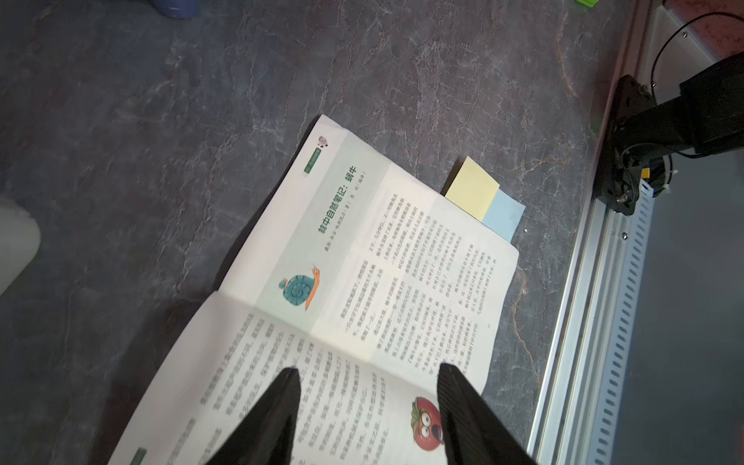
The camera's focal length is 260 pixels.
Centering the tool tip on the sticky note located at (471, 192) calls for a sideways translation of 0.11 meters to the right.
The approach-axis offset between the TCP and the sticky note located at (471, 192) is 0.21 meters.
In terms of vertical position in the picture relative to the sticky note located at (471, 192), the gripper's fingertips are further down.
